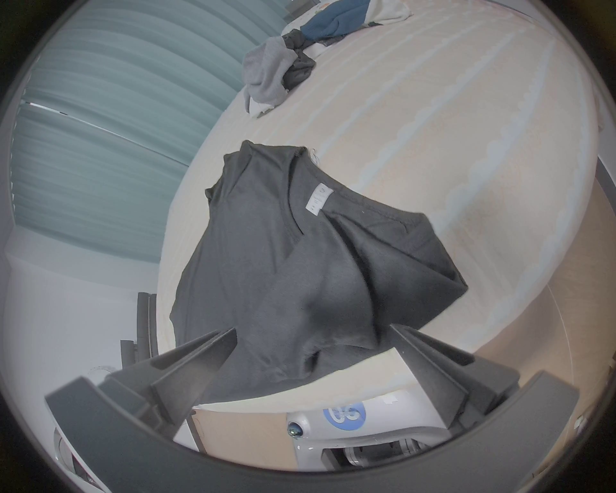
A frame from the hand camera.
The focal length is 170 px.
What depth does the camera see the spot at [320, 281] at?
5.6 in.
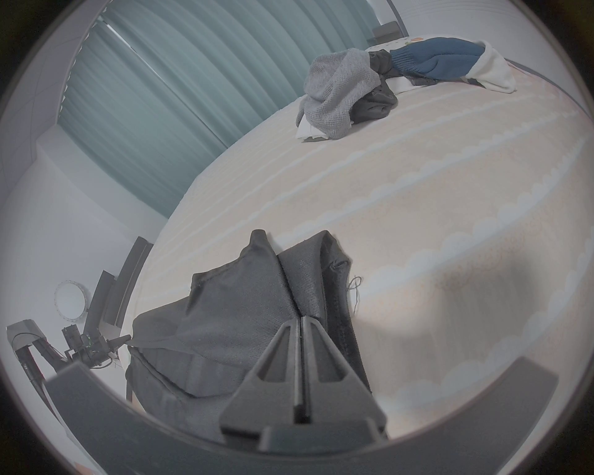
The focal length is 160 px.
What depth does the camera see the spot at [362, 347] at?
3.4 in.
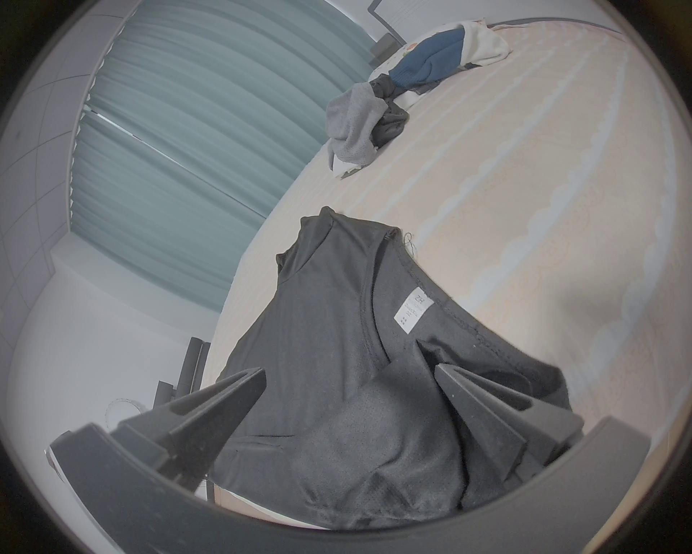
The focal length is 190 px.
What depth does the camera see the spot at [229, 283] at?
82.9 in.
